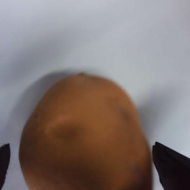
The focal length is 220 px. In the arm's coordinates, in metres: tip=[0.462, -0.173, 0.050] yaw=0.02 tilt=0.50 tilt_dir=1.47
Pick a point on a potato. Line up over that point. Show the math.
Potato: pixel (86, 150)
Going straight down, the gripper lands at: (82, 150)
Error right in the picture ≈ 0.000 m
Error up in the picture ≈ 0.001 m
Picture right, in the arm's axes = (cos(yaw), sin(yaw)) = (cos(0.02), sin(0.02)) = (1.000, 0.020)
Picture up, in the arm's axes = (-sin(yaw), cos(yaw)) = (-0.020, 1.000)
Move = error right · picture right + error up · picture up = 0.000 · (1.000, 0.020) + 0.001 · (-0.020, 1.000) = (0.000, 0.001) m
New position = tip + move = (0.462, -0.173) + (0.000, 0.001) = (0.462, -0.172) m
Length of the move = √(0.000² + 0.001²) = 0.001 m
Lined up already (within 0.02 m)? 0.001 < 0.02, so yes
